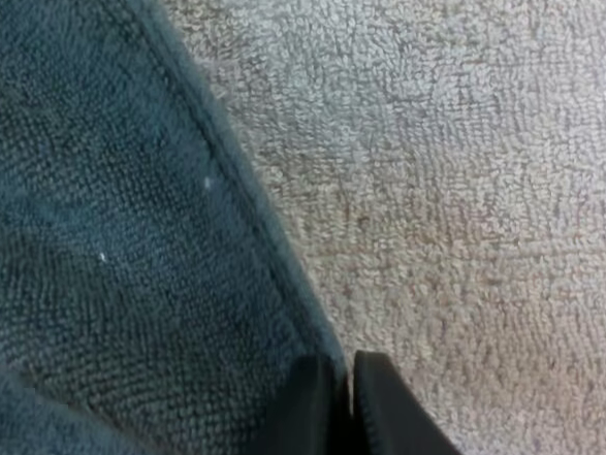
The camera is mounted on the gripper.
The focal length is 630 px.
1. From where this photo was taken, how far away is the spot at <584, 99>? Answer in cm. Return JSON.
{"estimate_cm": 16.2}
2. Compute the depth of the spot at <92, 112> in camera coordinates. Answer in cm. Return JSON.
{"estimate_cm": 14.3}
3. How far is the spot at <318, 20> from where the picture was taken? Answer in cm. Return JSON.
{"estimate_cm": 16.1}
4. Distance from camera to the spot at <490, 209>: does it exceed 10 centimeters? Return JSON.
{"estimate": true}
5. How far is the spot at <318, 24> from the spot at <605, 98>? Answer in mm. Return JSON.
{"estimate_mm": 77}
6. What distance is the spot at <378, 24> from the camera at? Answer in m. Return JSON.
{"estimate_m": 0.159}
